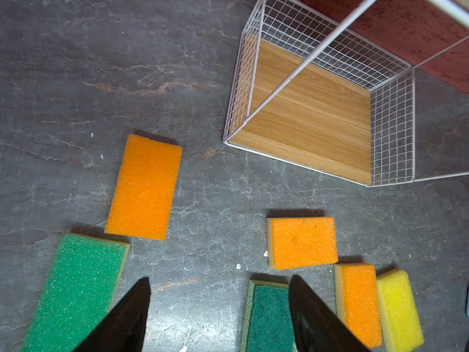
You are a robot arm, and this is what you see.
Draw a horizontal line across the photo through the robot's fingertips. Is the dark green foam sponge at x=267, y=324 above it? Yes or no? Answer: No.
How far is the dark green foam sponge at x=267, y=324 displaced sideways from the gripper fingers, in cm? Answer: Roughly 6.6cm to the right for the dark green foam sponge at x=267, y=324.
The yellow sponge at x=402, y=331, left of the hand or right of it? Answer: Right, as far as I can tell.
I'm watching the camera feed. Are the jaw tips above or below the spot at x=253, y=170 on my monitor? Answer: The jaw tips appear below the spot at x=253, y=170 in the 2D image.
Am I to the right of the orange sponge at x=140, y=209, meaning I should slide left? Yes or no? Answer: Yes.
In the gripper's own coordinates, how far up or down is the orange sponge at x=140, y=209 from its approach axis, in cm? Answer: The TCP, moving up or down in the end effector's frame to center on the orange sponge at x=140, y=209, needs to go 5.7cm down.
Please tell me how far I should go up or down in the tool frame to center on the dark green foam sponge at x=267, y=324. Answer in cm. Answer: The up/down move of the end effector in its own frame that lines it up with the dark green foam sponge at x=267, y=324 is 20.0cm down.
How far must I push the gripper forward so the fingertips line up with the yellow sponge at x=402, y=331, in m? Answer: About 0.124m along the axis.
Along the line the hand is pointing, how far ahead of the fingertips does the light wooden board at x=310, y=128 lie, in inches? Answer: 11.1in in the pointing direction.
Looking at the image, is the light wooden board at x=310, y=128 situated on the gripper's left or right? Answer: Right.
